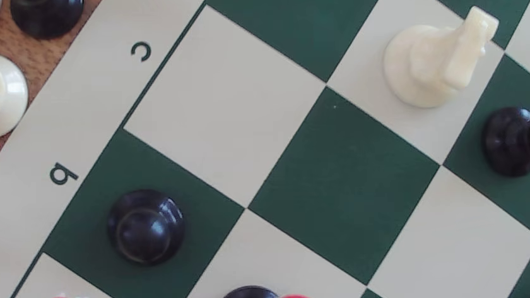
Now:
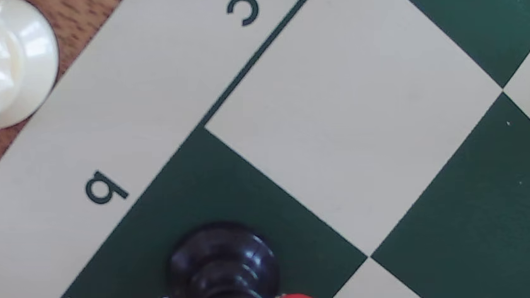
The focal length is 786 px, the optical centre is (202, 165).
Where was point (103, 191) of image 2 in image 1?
[61, 176]
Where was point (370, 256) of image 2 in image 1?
[246, 207]
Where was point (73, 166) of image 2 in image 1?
[41, 161]
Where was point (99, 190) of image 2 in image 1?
[59, 176]
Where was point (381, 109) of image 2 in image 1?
[239, 106]
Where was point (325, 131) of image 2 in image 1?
[202, 124]
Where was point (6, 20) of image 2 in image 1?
out of view
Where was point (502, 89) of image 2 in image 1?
[325, 83]
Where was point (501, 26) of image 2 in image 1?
[319, 41]
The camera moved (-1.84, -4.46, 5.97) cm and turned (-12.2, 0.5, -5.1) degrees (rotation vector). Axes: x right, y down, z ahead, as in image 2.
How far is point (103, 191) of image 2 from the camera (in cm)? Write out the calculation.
Same point in image 1: (61, 176)
Lens distortion: small
Corrected for the turn = (61, 176) rotated by (12.2, -0.5, 5.1) degrees = (58, -7)
Parallax in y = -7 - 191 = -198 px
Pixels from centre = -7 - 165 = -172 px
Depth = (focal length * move down - pixels from centre * move ahead) / parallax = (786 * (-4.46) - (-172) * 5.97) / (-198) = (-3505.56 - (-1026.84)) / (-198) = -2478.72 / (-198) = 12.5 cm
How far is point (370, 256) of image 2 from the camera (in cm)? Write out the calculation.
Same point in image 1: (246, 207)
Lens distortion: small
Corrected for the turn = (246, 207) rotated by (12.2, -0.5, 5.1) degrees = (243, 42)
Parallax in y = 42 - 256 = -214 px
Pixels from centre = 42 - 165 = -123 px
Depth = (focal length * move down - pixels from centre * move ahead) / parallax = (786 * (-4.46) - (-123) * 5.97) / (-214) = (-3505.56 - (-734.31)) / (-214) = -2771.25 / (-214) = 12.9 cm
